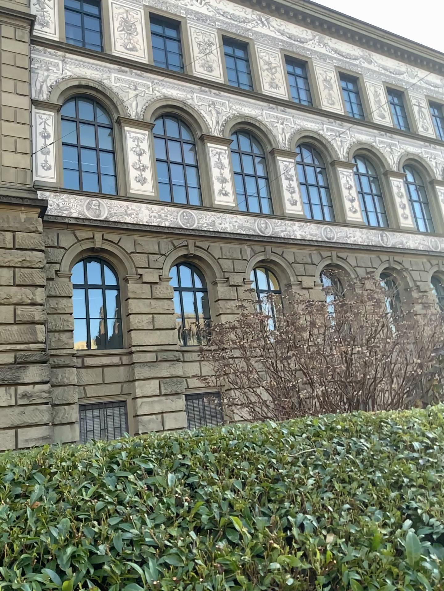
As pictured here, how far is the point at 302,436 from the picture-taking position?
7.16ft

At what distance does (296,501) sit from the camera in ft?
5.40

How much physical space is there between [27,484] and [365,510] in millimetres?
1083

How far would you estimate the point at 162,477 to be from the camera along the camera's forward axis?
1679mm

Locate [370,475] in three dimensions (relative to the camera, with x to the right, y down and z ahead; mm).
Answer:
(557, 698, 1835)

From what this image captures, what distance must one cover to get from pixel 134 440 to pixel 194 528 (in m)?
0.71

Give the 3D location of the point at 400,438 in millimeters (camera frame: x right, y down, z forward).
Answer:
(800, 669, 2193)

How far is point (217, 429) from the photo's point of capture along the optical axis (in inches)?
89.3

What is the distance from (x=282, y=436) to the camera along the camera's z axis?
2.17 metres

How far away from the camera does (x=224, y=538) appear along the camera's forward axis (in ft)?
4.65

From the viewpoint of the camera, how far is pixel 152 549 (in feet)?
4.29

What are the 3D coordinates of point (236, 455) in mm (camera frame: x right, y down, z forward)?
(58, 650, 1925)

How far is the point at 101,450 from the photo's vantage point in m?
1.87

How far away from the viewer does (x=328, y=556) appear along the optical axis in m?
1.37
